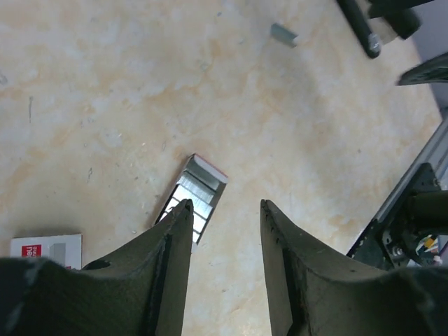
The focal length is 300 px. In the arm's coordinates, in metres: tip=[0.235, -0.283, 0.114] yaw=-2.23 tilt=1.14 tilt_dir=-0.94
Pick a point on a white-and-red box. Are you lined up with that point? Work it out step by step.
White-and-red box: pixel (59, 248)
Spot straight below the gripper: (155, 214)
Error right in the image ≈ -0.066 m
Error up in the image ≈ -0.023 m
Image right, in the arm's axes = (cos(yaw), sin(yaw)) = (cos(-2.23), sin(-2.23)) = (-0.612, -0.790)
Image up, in the arm's axes = (-sin(yaw), cos(yaw)) = (0.790, -0.612)
Move = error right × image right + error up × image up = -0.066 × (-0.612, -0.790) + (-0.023) × (0.790, -0.612) = (0.022, 0.066) m
New position = tip + move = (0.235, -0.283) + (0.022, 0.066) = (0.257, -0.217) m
Length of the move = √(0.022² + 0.066²) = 0.070 m
Lined up (within 0.02 m)? 0.070 ≥ 0.02, so no
